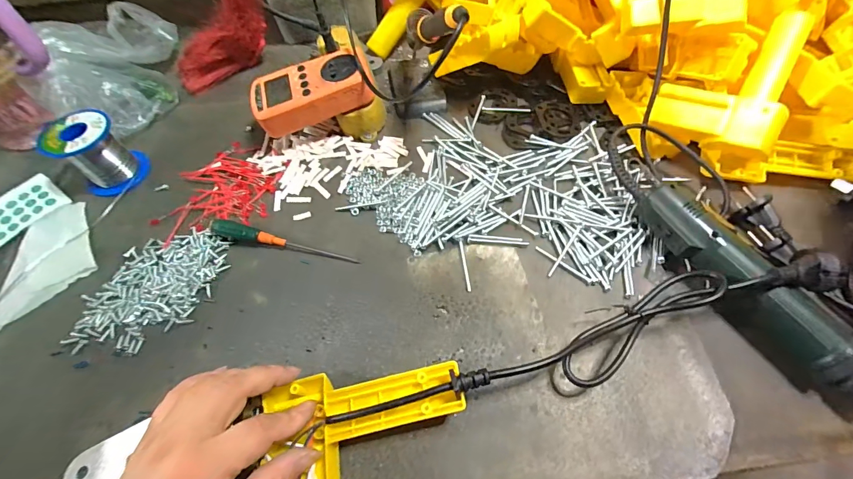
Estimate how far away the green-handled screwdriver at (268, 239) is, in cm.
35.7
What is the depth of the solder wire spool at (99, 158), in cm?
38.7
